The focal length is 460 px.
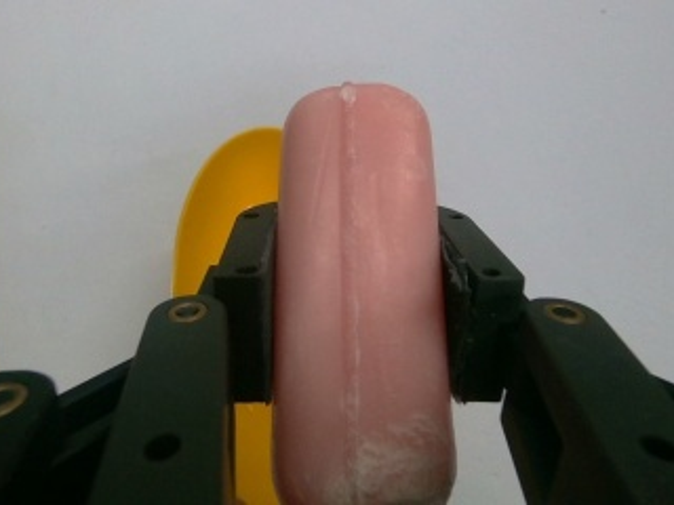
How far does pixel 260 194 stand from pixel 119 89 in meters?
0.112

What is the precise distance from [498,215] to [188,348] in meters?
0.185

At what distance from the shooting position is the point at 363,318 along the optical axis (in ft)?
0.262

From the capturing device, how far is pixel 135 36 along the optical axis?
230 mm

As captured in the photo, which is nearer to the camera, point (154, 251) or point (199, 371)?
point (199, 371)

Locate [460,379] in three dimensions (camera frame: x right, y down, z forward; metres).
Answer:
(0.023, 0.024, 0.086)

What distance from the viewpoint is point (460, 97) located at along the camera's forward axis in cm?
24.4

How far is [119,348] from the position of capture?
0.583ft

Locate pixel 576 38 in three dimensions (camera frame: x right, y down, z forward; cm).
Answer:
(14.0, -12.6, 27.2)

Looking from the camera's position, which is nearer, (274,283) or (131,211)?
(274,283)

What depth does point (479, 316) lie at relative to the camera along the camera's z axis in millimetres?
81

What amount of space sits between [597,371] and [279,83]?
20.7 centimetres

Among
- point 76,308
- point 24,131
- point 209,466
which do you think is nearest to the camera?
point 209,466

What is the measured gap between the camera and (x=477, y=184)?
0.226 m

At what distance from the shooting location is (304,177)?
0.090 metres

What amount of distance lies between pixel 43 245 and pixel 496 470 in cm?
20.7

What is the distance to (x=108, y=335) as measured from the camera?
0.179 meters

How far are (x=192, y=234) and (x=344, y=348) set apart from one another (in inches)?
3.25

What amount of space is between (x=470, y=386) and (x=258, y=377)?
0.040 meters

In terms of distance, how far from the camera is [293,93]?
23.1 cm

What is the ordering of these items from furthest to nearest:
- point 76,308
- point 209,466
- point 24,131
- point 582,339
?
point 24,131 > point 76,308 > point 582,339 > point 209,466

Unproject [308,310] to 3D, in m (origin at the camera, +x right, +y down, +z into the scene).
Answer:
(-0.005, 0.010, 0.082)

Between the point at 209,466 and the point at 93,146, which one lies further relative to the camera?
the point at 93,146
